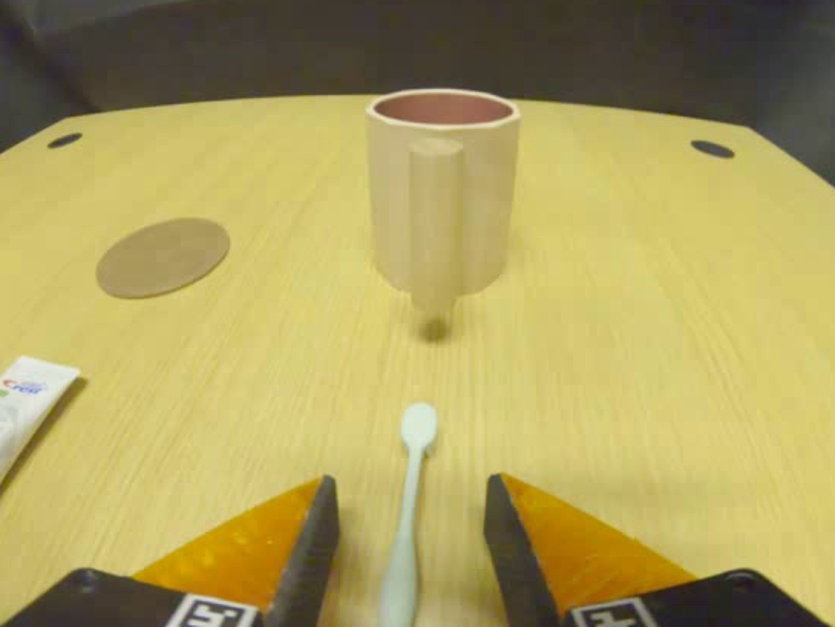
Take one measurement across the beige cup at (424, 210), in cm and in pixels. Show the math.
Real size: about 7.0 cm
Edge pixels: (371, 210), (512, 210)
Size in the image = 512 - 371 = 141 px
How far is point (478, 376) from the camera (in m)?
0.201
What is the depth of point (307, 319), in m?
0.229
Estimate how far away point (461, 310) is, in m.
0.238
